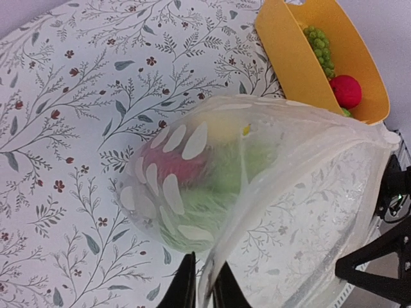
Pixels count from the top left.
How far is it from point (41,161) over to the grapes at (318,40)?
22.4 inches
Report the point-to-point distance between point (147,80) and point (154,286).
12.0 inches
Quick one: point (147,80) or the grapes at (318,40), which is farther out from the camera?
the grapes at (318,40)
